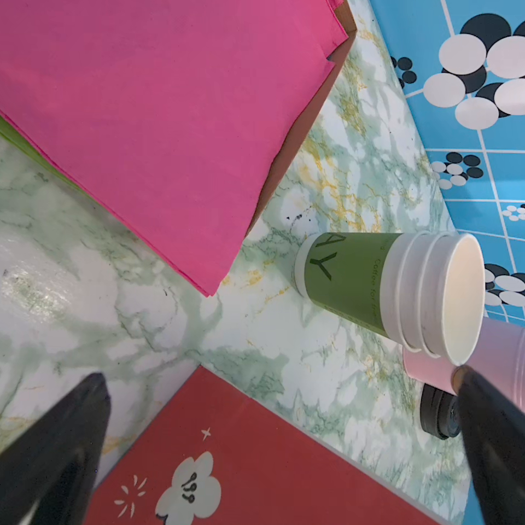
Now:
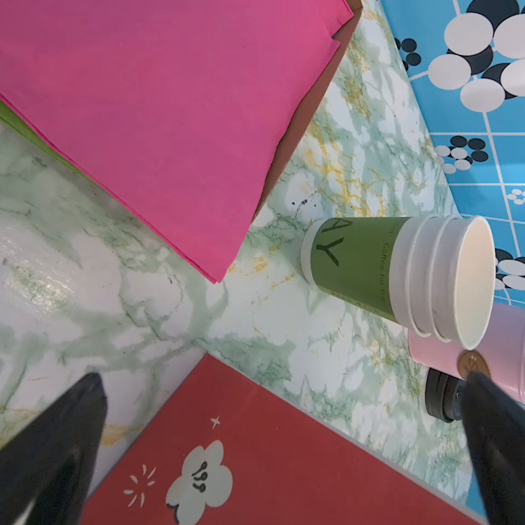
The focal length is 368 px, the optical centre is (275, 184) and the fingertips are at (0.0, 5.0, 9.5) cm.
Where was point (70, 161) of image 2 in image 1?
[70, 179]
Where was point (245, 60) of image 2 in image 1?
[242, 81]
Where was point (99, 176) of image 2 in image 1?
[98, 193]
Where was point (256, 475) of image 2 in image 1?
[245, 487]
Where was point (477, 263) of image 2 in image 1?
[466, 279]
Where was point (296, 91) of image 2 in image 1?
[292, 109]
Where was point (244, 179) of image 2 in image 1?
[238, 195]
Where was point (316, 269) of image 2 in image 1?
[310, 284]
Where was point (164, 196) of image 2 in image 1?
[159, 212]
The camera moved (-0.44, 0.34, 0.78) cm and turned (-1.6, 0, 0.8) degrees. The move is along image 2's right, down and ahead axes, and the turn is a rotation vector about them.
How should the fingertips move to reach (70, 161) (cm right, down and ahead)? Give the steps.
In image 1: (70, 179)
Lens distortion: small, but non-square pixels can throw off triangulation
Depth by eye ≈ 14.2 cm
Right of the camera = (x - centre x) × depth / focal length = (70 - 275) × 14.2 / 368 = -7.9 cm
Down from the camera = (y - centre y) × depth / focal length = (161 - 184) × 14.2 / 368 = -0.9 cm
From the fingertips = (right, down, depth) - fingertips = (-7.9, -0.9, 14.2) - (0.0, 5.0, 9.5) = (-7.9, -5.9, 4.7) cm
Would closing now pinch that exact spot? no
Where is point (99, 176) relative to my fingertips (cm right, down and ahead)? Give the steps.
In image 1: (98, 193)
Lens distortion: small
Without the rotation = (98, 193) rotated by (1.6, 0, -0.8) degrees = (98, 185)
Disparity in y = 185 - 176 = 9 px, too small to triangulate
Depth by eye ≈ 15.0 cm
Right of the camera = (x - centre x) × depth / focal length = (99 - 275) × 15.0 / 368 = -7.2 cm
Down from the camera = (y - centre y) × depth / focal length = (176 - 184) × 15.0 / 368 = -0.3 cm
From the fingertips = (right, down, depth) - fingertips = (-7.2, -0.3, 15.0) - (0.0, 5.0, 9.5) = (-7.2, -5.3, 5.5) cm
Would closing now pinch that exact spot? no
